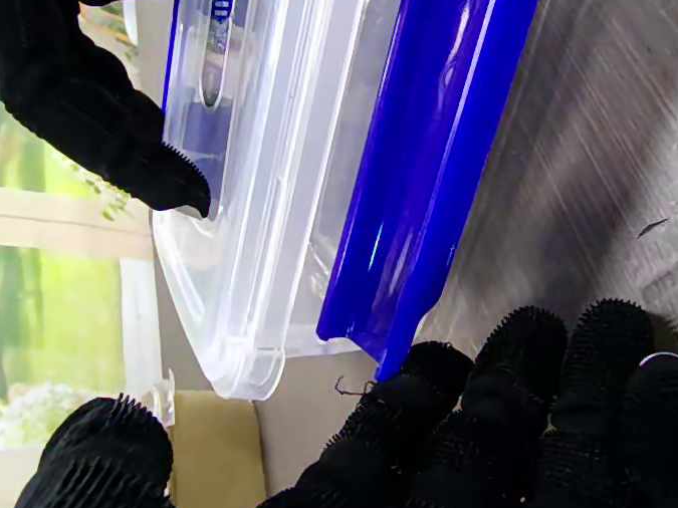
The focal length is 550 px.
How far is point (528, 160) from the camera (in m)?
0.150
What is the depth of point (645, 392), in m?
0.099
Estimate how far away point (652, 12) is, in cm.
12.2
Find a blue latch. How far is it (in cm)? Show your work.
Position in the image: (434, 110)
Endpoints: (378, 99), (496, 134)
Size in the image = sqrt((496 - 378)**2 + (134 - 99)**2) = 123 px
Actual size ~ 2.8 cm
Depth = focal length * actual size / size in the image = 550 * 2.8 / 123 = 12.5 cm
